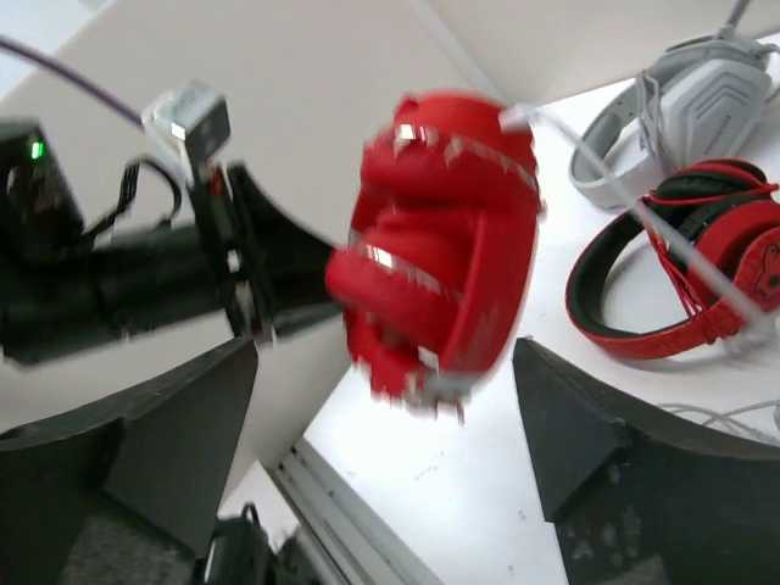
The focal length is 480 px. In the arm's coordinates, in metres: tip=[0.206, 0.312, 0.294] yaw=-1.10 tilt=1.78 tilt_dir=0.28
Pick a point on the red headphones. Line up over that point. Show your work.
Red headphones: pixel (429, 274)
Going straight down, the gripper lands: below the picture
Error right in the picture: about 0.011 m
Error up in the picture: about 0.050 m
Picture right, in the arm's axes = (cos(yaw), sin(yaw)) = (cos(-1.10), sin(-1.10)) = (0.454, -0.891)
Picture up, in the arm's axes = (-sin(yaw), cos(yaw)) = (0.891, 0.454)
Move = error right * picture right + error up * picture up = 0.011 * (0.454, -0.891) + 0.050 * (0.891, 0.454) = (0.050, 0.013) m
Target = tip + move = (0.206, 0.312) + (0.050, 0.013) = (0.256, 0.325) m
Length of the move = sqrt(0.050^2 + 0.013^2) = 0.052 m
Lined up to begin with (within 0.02 m)? 0.052 >= 0.02, so no
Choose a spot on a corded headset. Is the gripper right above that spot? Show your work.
Corded headset: pixel (697, 102)
Going straight down, the gripper lands: below the picture
Error right in the picture: about 0.206 m
Error up in the picture: about 0.345 m
Picture right, in the arm's axes = (cos(yaw), sin(yaw)) = (cos(-1.10), sin(-1.10)) = (0.454, -0.891)
Picture up, in the arm's axes = (-sin(yaw), cos(yaw)) = (0.891, 0.454)
Move = error right * picture right + error up * picture up = 0.206 * (0.454, -0.891) + 0.345 * (0.891, 0.454) = (0.401, -0.027) m
Target = tip + move = (0.206, 0.312) + (0.401, -0.027) = (0.607, 0.285) m
Length of the move = sqrt(0.401^2 + (-0.027)^2) = 0.402 m
Lined up (within 0.02 m)? 0.402 >= 0.02, so no
